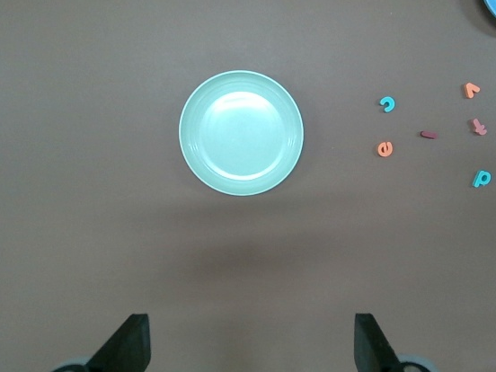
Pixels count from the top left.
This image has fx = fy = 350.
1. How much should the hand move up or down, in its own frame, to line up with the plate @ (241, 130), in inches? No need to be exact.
Go 5 inches up.
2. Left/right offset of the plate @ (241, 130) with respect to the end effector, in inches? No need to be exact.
Estimate: 2 inches left.
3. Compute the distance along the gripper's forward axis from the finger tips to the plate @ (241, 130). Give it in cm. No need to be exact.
Looks like 42 centimetres.
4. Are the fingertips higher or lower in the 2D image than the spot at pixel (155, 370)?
In the 2D image, the fingertips appear higher than the spot at pixel (155, 370).
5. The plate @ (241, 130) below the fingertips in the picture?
No.
